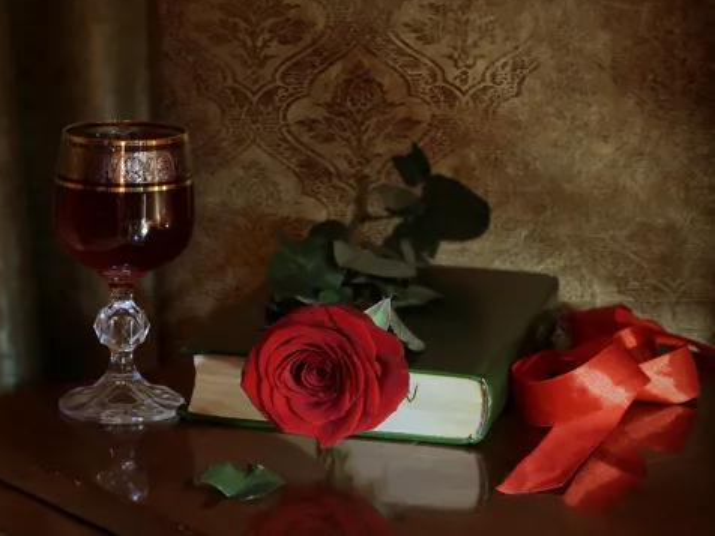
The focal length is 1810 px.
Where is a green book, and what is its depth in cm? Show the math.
Pixel: (436, 371)
Opposite edges: (196, 380), (550, 335)
Apparent size = √((550 - 196)² + (380 - 335)²) = 357 px
Real size ≈ 18.0 cm
Depth = focal length · real size / apparent size = 1810 · 18.0 / 357 = 91.3 cm
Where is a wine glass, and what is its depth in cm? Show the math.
Pixel: (123, 246)
Opposite edges: (120, 424), (123, 120)
Apparent size = √((123 - 120)² + (424 - 120)²) = 304 px
Real size ≈ 15.2 cm
Depth = focal length · real size / apparent size = 1810 · 15.2 / 304 = 90.5 cm
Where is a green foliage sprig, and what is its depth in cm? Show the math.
Pixel: (388, 260)
Opposite edges: (272, 298), (473, 192)
Apparent size = √((473 - 272)² + (298 - 192)²) = 227 px
Real size ≈ 12.5 cm
Depth = focal length · real size / apparent size = 1810 · 12.5 / 227 = 99.7 cm
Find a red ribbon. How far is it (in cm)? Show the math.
Pixel: (603, 404)
Opposite edges: (518, 493), (664, 331)
Apparent size = √((664 - 518)² + (493 - 331)²) = 218 px
Real size ≈ 10.8 cm
Depth = focal length · real size / apparent size = 1810 · 10.8 / 218 = 89.7 cm
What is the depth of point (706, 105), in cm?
105.3
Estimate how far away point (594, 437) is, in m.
0.884
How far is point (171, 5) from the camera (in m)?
1.174
